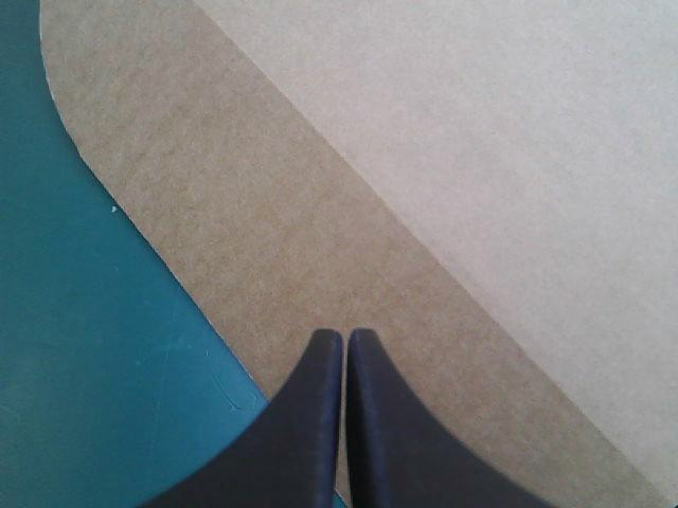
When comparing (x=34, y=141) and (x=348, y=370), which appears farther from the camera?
(x=34, y=141)

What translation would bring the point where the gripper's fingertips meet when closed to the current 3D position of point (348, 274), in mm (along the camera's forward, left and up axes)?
(100, -3, 13)

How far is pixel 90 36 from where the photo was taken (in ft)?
0.884

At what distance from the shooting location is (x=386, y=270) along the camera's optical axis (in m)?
0.218

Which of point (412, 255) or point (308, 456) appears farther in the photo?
point (412, 255)

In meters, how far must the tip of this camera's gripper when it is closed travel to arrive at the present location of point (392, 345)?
0.092

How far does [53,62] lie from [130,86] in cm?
5.6

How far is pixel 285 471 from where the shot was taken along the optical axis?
6.6 centimetres

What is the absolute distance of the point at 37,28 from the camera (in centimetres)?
29.2

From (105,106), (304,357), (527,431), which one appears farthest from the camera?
(105,106)

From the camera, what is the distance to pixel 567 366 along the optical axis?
203 mm

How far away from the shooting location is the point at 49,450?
9.12 inches

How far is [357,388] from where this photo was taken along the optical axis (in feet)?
0.304

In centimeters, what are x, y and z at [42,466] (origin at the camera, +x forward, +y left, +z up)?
(23.0, 12.8, -10.3)

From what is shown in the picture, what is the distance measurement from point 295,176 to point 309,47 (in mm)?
62

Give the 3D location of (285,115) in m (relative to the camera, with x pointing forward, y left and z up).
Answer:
(0.234, 0.023, 0.051)

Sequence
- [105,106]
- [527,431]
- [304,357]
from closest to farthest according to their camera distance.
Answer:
1. [304,357]
2. [527,431]
3. [105,106]

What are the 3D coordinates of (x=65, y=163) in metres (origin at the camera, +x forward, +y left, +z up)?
(0.271, 0.140, 0.034)

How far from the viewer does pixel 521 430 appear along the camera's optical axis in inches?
7.81

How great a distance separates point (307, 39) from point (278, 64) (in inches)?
0.74

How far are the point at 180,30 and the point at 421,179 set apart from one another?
0.132 m

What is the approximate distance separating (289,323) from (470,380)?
0.261 feet

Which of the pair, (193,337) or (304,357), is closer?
(304,357)

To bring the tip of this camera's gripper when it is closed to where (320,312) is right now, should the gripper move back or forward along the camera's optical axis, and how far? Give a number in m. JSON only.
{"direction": "forward", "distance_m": 0.103}

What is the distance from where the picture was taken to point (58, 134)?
0.276 meters

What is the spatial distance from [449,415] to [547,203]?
9.6 cm

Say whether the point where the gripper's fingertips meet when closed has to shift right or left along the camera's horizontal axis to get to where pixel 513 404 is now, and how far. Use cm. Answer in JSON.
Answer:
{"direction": "right", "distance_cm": 6.5}
